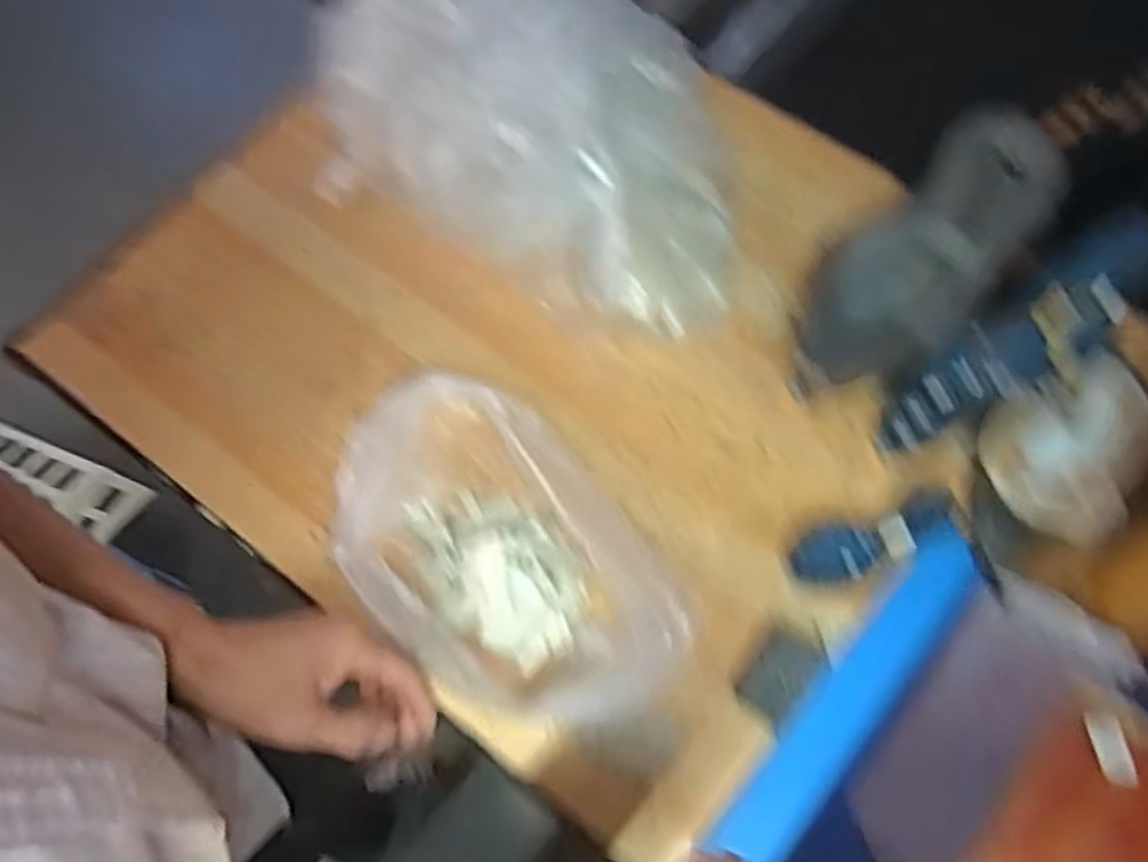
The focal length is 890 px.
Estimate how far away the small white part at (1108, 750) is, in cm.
44.0
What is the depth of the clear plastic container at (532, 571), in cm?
67.5
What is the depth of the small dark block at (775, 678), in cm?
64.8
